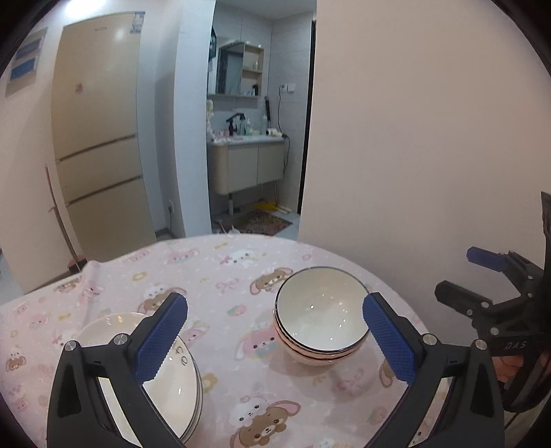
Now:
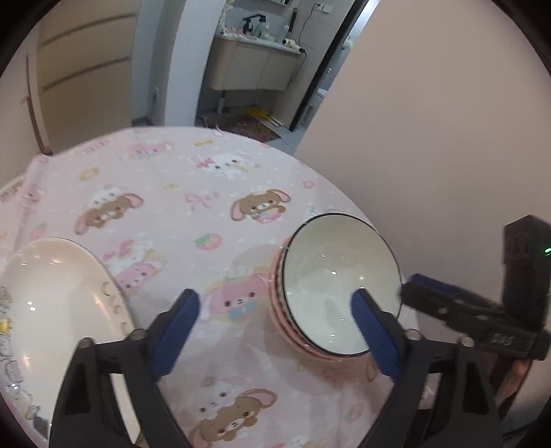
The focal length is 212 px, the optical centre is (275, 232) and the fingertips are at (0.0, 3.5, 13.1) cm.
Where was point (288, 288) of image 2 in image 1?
[287, 322]
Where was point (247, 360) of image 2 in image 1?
[273, 382]
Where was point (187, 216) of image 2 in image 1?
[219, 297]
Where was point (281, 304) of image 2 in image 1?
[284, 334]
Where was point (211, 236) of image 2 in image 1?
[238, 307]
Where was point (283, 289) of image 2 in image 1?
[280, 321]
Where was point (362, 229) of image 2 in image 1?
[337, 274]
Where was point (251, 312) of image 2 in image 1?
[273, 349]
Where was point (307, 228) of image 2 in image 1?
[288, 282]
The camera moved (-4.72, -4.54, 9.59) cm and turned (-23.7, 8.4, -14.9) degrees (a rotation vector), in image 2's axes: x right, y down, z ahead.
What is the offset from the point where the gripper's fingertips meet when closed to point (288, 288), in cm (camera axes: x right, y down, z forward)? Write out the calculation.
In image 1: (287, 322)
Lens distortion: too large to triangulate
Depth by eye ≈ 17.0 cm
Right of the camera = (x - centre x) × depth / focal length = (288 - 275) × 17.0 / 212 = 1.0 cm
Down from the camera = (y - centre y) × depth / focal length = (288 - 232) × 17.0 / 212 = 4.5 cm
Offset = (right, down, depth) - fingertips = (1.0, 4.5, 17.0) - (0.0, 3.5, 13.1) = (1.0, 1.0, 3.9) cm
Between the fingers? no
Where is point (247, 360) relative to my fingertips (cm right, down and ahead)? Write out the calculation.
In image 1: (273, 382)
Lens distortion: too large to triangulate
Depth by eye ≈ 17.1 cm
Right of the camera ≈ -2.7 cm
Down from the camera ≈ 12.0 cm
Offset = (right, down, depth) - fingertips = (-2.7, 12.0, 17.1) - (0.0, 3.5, 13.1) = (-2.7, 8.5, 4.0) cm
Between the fingers? no
